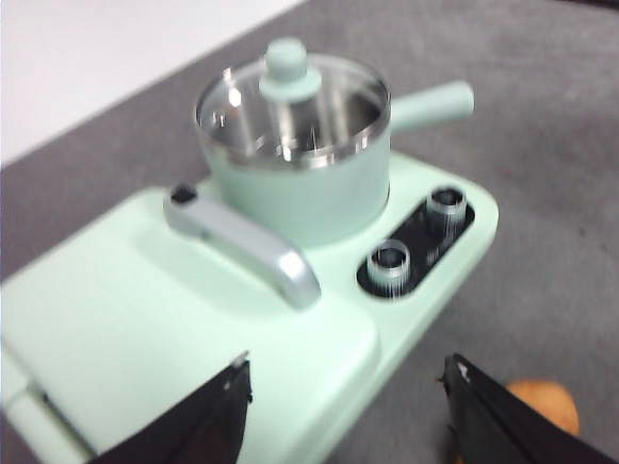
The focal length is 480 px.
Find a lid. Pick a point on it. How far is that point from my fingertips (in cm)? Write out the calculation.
Where the fingertips would meet: pixel (352, 372), depth: about 12.3 cm
Lid: pixel (282, 101), depth: about 37.2 cm
Ahead = object depth - fingertip depth = 37.2 - 12.3 = 24.9 cm
Right of the fingertips: about -5.2 cm
Down from the fingertips: about -14.8 cm
Total distance = sqrt(ahead^2 + right^2 + down^2) = sqrt(24.9^2 + (-5.2)^2 + (-14.8)^2) = 29.4 cm
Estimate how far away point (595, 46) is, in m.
0.724
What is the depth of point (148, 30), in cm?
70.1
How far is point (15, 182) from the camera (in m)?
0.594
